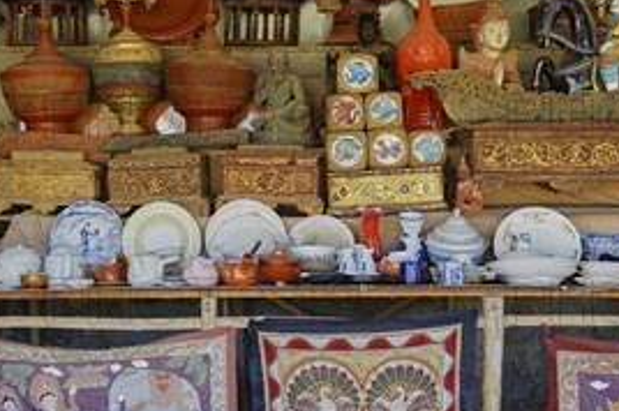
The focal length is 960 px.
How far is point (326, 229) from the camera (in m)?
4.363
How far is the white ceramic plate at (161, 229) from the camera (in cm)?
436.7
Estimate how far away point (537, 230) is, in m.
4.184
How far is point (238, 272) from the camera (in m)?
3.830
